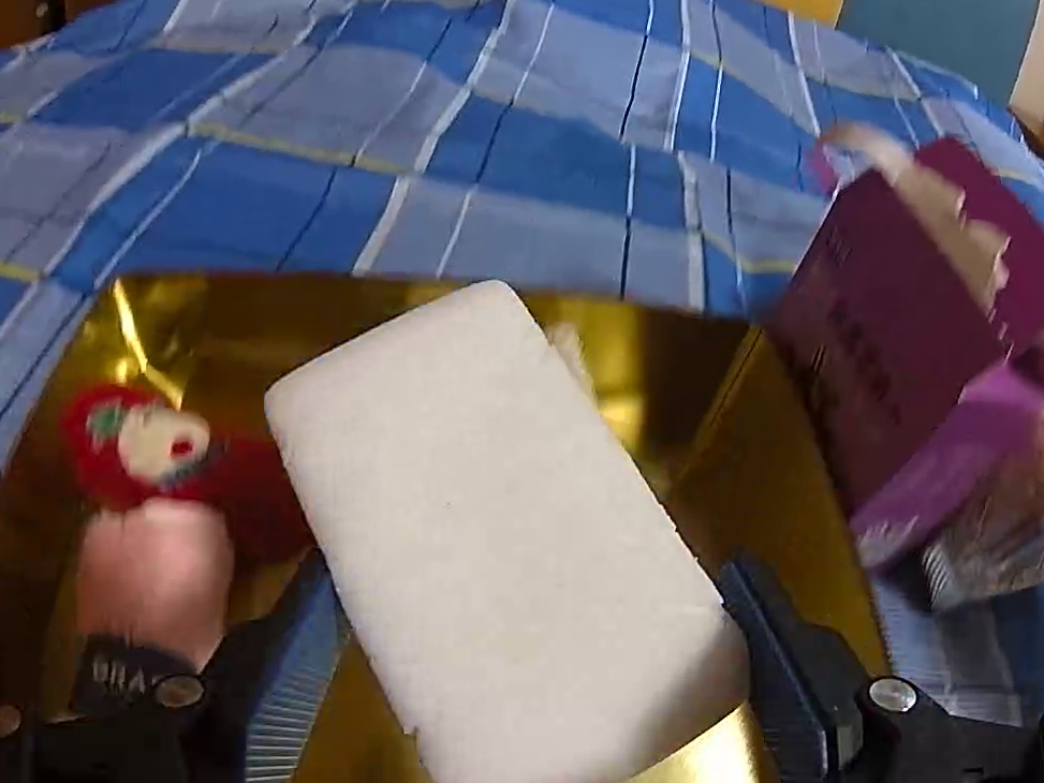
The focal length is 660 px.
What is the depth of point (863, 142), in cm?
20.0
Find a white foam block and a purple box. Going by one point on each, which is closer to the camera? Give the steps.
White foam block: at (497, 537), depth ≈ 10.7 cm
Purple box: at (937, 334), depth ≈ 17.9 cm
Comparison: 10.7 < 17.9
Answer: white foam block
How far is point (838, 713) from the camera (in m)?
0.068
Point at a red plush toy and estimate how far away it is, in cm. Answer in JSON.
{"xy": [153, 452], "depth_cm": 18.9}
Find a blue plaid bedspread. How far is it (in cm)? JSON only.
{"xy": [325, 141], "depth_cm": 39.8}
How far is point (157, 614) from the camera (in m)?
0.158
